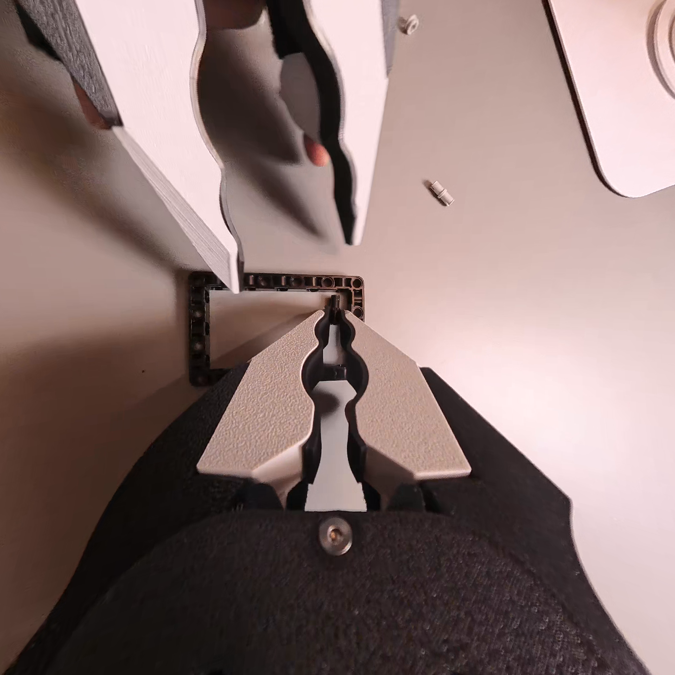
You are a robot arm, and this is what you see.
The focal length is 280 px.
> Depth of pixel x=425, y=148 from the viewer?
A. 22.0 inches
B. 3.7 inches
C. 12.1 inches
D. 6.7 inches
D. 6.7 inches
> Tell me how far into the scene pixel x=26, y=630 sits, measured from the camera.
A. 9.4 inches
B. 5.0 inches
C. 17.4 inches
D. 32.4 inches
B. 5.0 inches
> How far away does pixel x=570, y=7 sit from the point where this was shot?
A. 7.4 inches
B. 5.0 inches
A. 7.4 inches
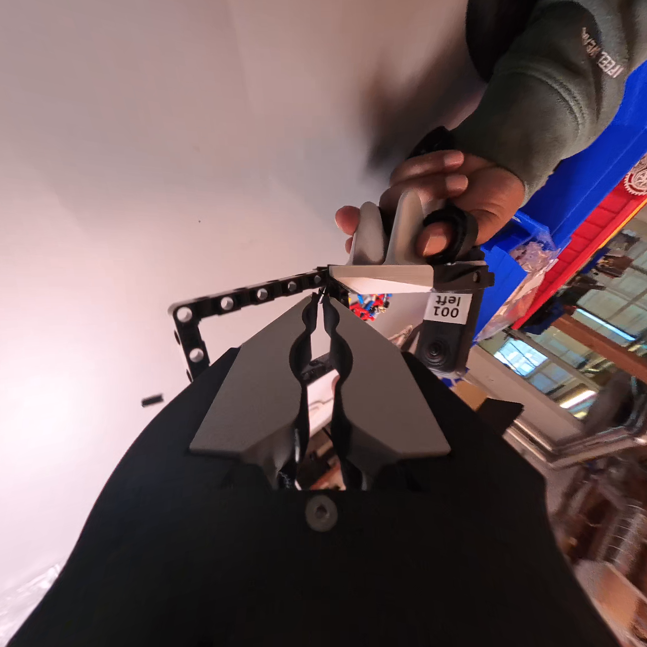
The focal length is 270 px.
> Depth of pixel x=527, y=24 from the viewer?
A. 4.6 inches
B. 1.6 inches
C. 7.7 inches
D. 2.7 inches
C. 7.7 inches
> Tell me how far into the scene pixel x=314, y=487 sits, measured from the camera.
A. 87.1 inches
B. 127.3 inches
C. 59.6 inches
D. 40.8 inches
C. 59.6 inches
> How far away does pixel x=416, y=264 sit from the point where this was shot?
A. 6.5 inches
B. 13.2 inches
A. 6.5 inches
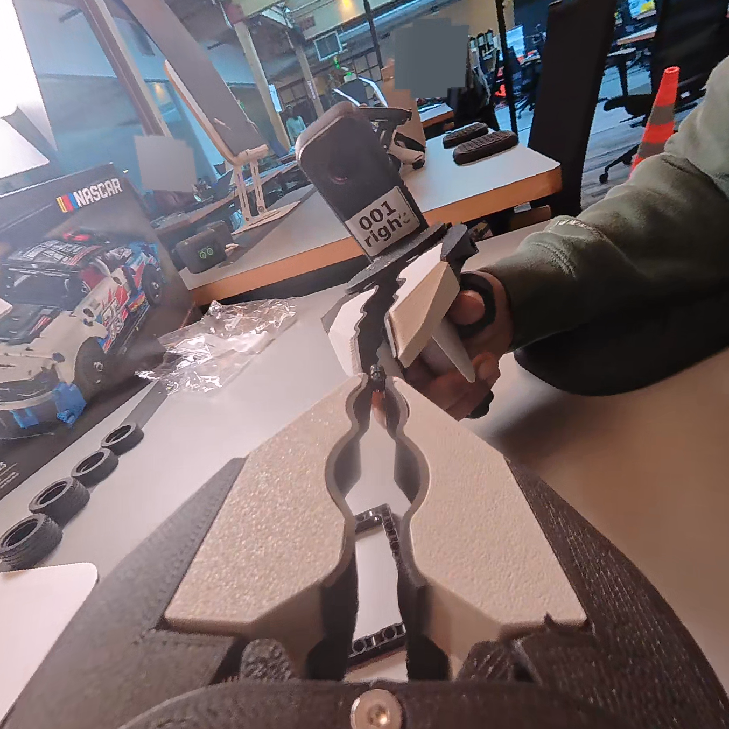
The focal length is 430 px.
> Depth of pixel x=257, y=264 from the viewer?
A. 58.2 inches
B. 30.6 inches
B. 30.6 inches
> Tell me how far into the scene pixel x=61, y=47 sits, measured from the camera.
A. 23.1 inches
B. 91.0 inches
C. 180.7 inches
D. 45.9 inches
C. 180.7 inches
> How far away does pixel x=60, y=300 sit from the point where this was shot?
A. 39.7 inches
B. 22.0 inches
B. 22.0 inches
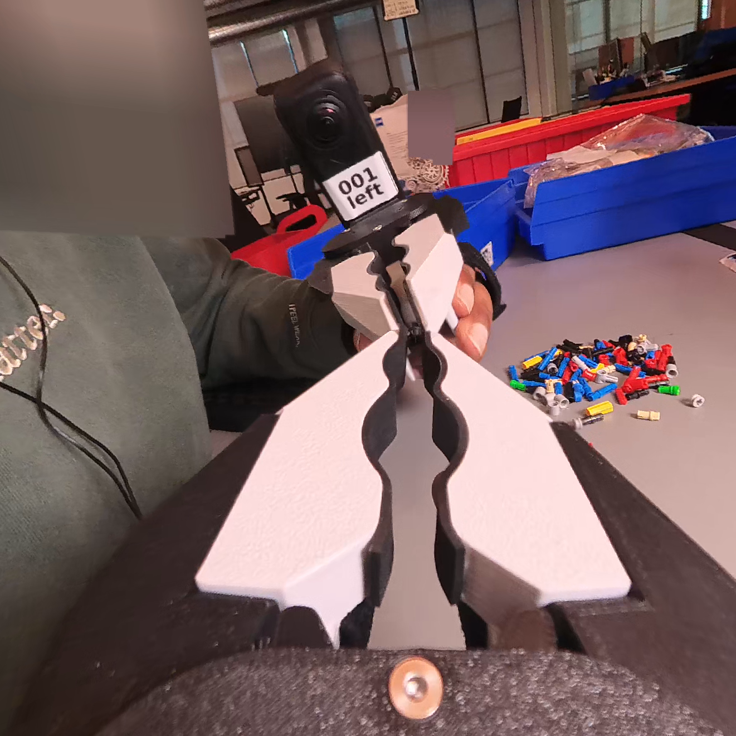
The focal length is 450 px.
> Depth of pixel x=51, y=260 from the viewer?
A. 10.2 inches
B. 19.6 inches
A. 10.2 inches
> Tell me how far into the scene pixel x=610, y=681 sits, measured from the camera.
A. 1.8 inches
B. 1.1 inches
A. 1.8 inches
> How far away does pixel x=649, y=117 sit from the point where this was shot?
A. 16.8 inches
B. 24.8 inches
B. 24.8 inches
